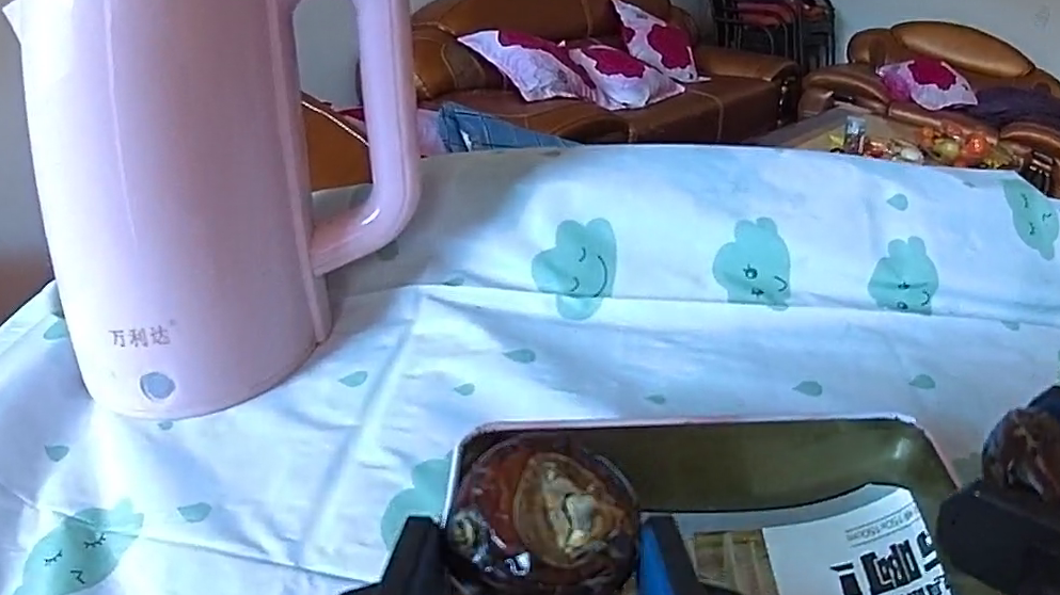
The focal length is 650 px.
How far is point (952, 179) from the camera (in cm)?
34.4
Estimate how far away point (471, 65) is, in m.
2.108
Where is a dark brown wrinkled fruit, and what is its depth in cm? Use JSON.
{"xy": [542, 528], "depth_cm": 10.9}
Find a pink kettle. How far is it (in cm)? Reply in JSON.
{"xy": [192, 254], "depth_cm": 24.6}
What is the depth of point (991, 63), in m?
2.630
